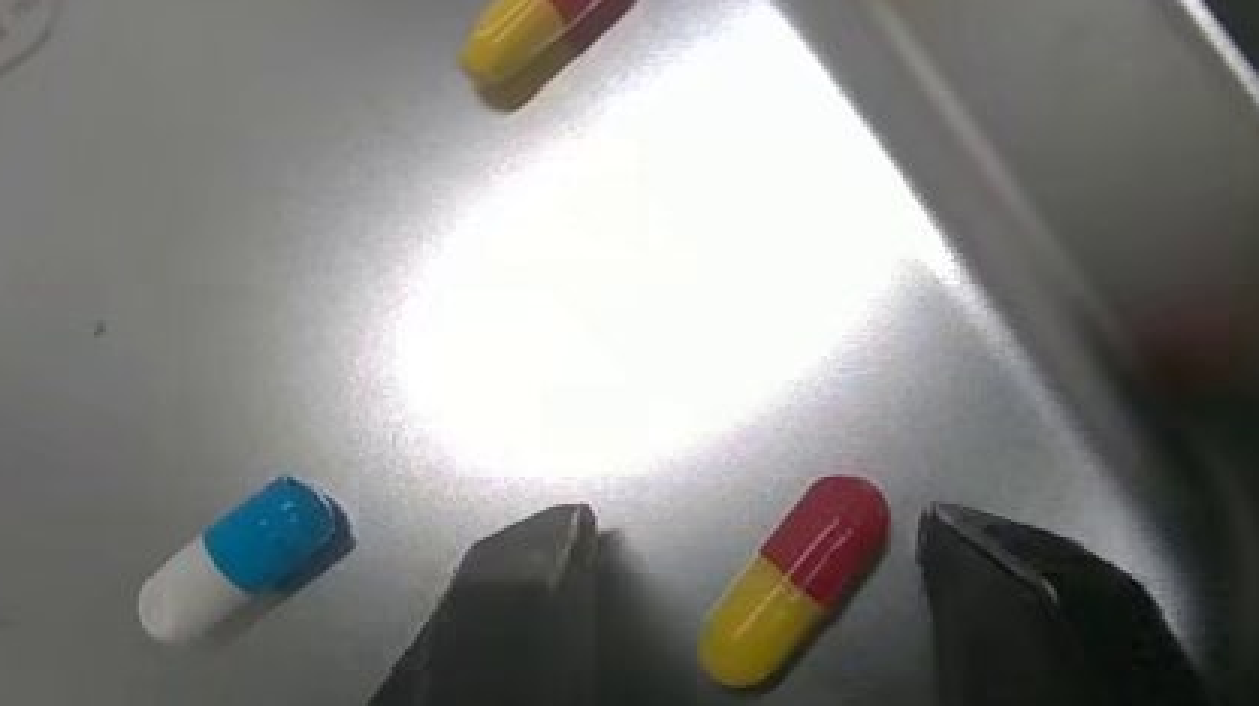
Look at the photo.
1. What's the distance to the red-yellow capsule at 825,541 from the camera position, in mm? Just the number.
102
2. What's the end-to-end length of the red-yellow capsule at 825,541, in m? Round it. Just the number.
0.02
